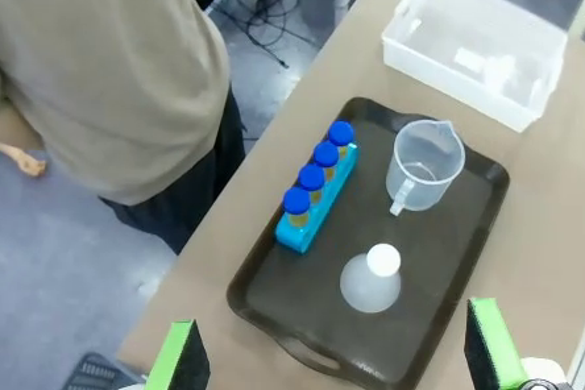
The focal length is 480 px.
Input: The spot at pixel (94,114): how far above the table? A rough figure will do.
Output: 172 mm
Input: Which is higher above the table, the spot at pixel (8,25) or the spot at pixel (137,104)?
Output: The spot at pixel (8,25)
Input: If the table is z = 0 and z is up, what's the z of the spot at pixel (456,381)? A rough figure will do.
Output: 0 mm
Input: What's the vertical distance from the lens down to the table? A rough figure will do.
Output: 670 mm
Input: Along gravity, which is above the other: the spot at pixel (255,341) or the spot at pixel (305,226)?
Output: The spot at pixel (305,226)
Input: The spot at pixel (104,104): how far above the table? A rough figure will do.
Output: 183 mm
